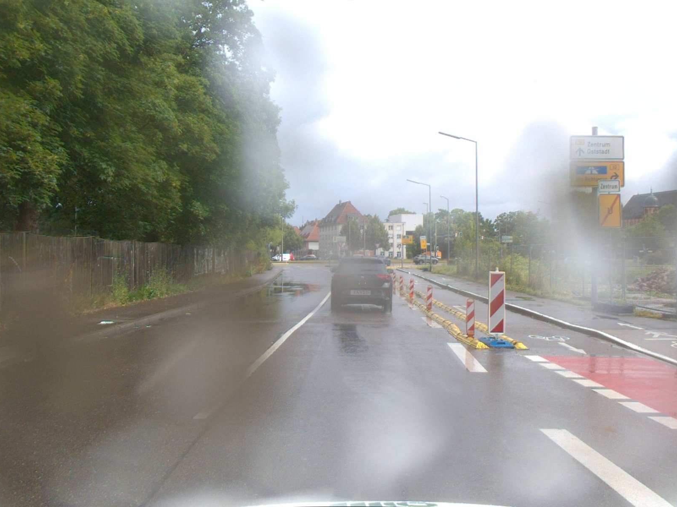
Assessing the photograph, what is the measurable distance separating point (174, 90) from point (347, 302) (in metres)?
9.31

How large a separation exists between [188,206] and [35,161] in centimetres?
1908

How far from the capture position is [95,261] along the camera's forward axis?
20.6m

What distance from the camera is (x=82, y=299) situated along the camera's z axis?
19565 millimetres

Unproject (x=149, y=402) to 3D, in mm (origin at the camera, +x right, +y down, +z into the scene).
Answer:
(-2025, 1524, 7359)

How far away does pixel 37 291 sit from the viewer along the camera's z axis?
55.7 feet

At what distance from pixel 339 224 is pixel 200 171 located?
42.6 feet

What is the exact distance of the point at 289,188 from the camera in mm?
43026

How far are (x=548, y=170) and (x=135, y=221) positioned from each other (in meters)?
14.1

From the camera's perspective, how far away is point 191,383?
8.26 meters

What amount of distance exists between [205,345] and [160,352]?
3.35ft

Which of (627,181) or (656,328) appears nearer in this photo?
(656,328)

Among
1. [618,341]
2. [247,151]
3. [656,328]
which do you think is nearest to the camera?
[618,341]

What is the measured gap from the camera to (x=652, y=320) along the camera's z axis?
1618 centimetres

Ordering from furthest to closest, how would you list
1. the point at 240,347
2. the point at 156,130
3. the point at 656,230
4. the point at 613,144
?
1. the point at 156,130
2. the point at 613,144
3. the point at 656,230
4. the point at 240,347

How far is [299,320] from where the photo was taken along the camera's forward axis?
1724cm

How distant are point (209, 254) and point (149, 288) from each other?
40.9ft

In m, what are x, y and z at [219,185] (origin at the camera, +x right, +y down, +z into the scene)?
(-4.74, -2.59, 27.32)

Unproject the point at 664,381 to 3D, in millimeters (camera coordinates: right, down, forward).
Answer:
(4293, 1609, 8940)

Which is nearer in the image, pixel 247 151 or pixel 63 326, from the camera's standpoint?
pixel 63 326

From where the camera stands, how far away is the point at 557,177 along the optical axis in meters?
20.4

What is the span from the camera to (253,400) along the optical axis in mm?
7332
